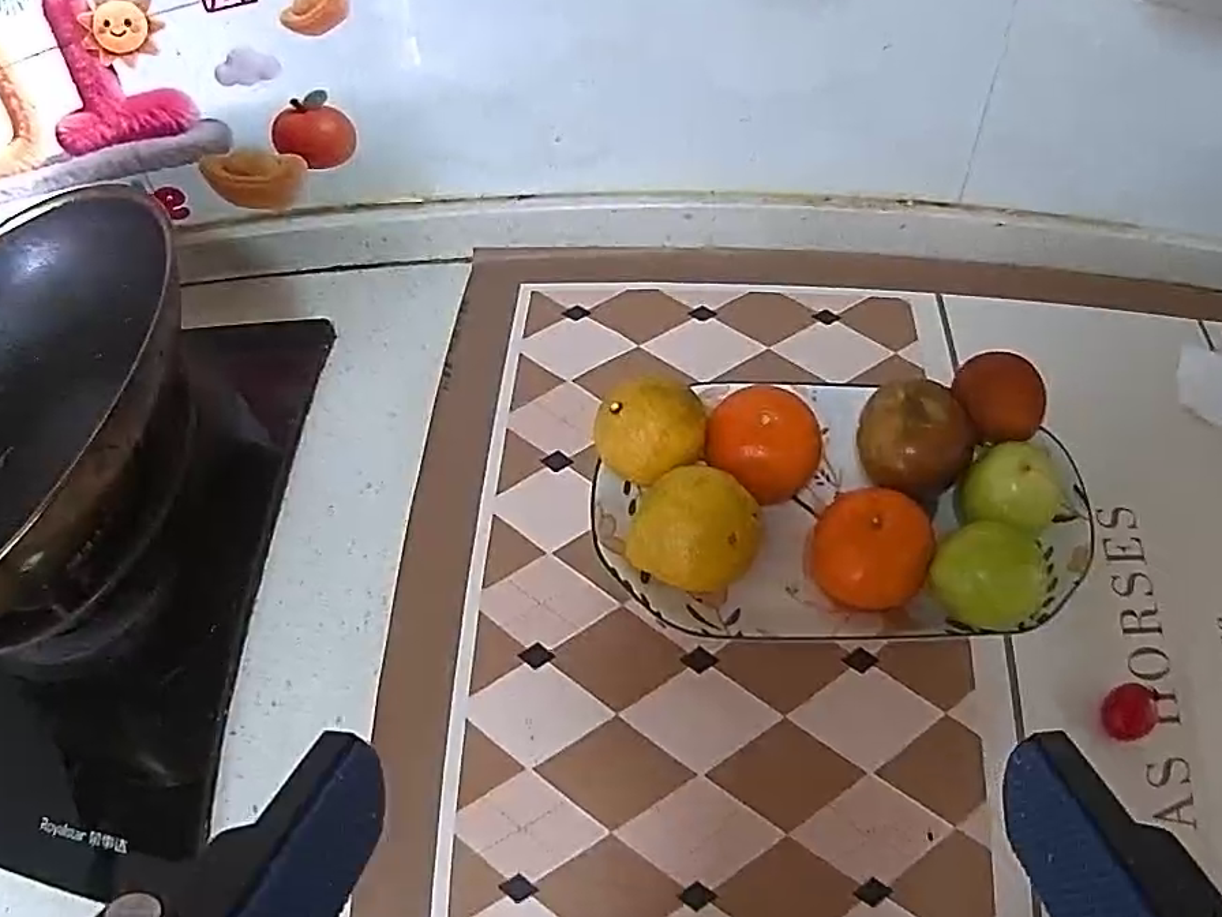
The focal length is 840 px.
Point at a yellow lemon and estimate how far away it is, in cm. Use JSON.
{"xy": [694, 532], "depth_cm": 39.1}
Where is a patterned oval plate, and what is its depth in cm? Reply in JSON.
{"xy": [778, 601], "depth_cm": 43.2}
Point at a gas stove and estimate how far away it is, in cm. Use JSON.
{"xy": [66, 755], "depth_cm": 37.4}
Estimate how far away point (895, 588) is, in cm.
39.9
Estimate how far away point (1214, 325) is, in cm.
56.3
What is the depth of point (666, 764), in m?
0.396
